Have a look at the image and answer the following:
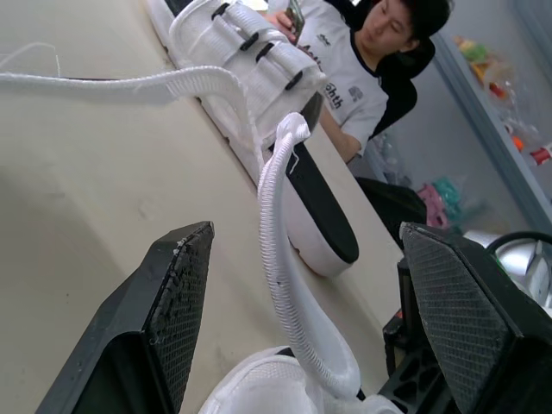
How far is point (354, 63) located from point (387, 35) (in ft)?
0.40

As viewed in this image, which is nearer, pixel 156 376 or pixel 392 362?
pixel 156 376

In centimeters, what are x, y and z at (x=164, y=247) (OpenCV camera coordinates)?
(-2.6, 0.9, 7.7)

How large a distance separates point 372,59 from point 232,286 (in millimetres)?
1107

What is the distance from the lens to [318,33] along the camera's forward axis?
3.401ft

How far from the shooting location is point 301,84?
23.0 centimetres

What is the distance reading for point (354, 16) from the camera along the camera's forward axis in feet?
3.63

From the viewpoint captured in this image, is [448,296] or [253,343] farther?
[253,343]

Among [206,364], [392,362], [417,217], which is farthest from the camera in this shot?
[417,217]

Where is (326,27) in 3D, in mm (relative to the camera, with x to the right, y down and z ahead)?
(153, -565, 1056)

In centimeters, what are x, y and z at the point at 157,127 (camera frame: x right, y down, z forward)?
(-6.6, -4.5, 18.7)

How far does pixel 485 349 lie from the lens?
0.06 meters

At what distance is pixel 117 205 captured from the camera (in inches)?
5.42

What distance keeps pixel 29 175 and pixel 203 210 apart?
3.30 inches

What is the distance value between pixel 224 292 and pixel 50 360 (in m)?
0.08

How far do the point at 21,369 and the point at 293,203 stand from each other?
180 millimetres

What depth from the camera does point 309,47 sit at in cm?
101.0

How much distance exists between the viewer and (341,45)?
41.67 inches

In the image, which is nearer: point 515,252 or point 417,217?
point 515,252

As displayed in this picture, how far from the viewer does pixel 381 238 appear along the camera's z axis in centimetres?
51.4

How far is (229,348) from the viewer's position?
15.0 cm

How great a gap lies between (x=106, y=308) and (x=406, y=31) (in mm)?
1147

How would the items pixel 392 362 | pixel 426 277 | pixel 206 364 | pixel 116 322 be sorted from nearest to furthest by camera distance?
pixel 116 322, pixel 426 277, pixel 206 364, pixel 392 362
